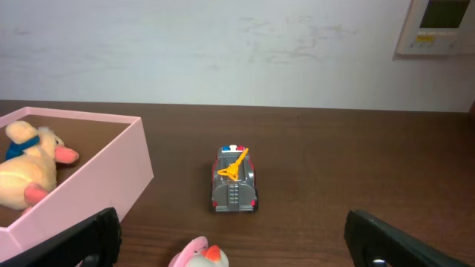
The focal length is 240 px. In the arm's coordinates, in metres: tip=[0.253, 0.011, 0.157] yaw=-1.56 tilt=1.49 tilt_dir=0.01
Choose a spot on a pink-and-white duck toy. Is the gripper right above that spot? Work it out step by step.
Pink-and-white duck toy: pixel (197, 256)
Where the gripper would land: below the image
Error right in the image ≈ -0.034 m
Error up in the image ≈ 0.071 m
Image right, in the arm's axes = (cos(yaw), sin(yaw)) = (cos(-1.56), sin(-1.56)) = (0.011, -1.000)
Image up, in the arm's axes = (-sin(yaw), cos(yaw)) = (1.000, 0.011)
Move = error right * image right + error up * image up = -0.034 * (0.011, -1.000) + 0.071 * (1.000, 0.011) = (0.071, 0.035) m
Target = tip + move = (0.253, 0.011) + (0.071, 0.035) = (0.324, 0.046) m
Length of the move = sqrt(0.071^2 + 0.035^2) = 0.079 m
Lined up (within 0.02 m)? 0.079 >= 0.02, so no
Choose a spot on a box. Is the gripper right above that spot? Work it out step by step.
Box: pixel (105, 182)
Where the gripper would land: below the image
Error right in the image ≈ -0.142 m
Error up in the image ≈ 0.133 m
Image right, in the arm's axes = (cos(yaw), sin(yaw)) = (cos(-1.56), sin(-1.56)) = (0.011, -1.000)
Image up, in the arm's axes = (-sin(yaw), cos(yaw)) = (1.000, 0.011)
Move = error right * image right + error up * image up = -0.142 * (0.011, -1.000) + 0.133 * (1.000, 0.011) = (0.131, 0.143) m
Target = tip + move = (0.253, 0.011) + (0.131, 0.143) = (0.384, 0.154) m
Length of the move = sqrt(0.131^2 + 0.143^2) = 0.194 m
Lined up (within 0.02 m)? 0.194 >= 0.02, so no
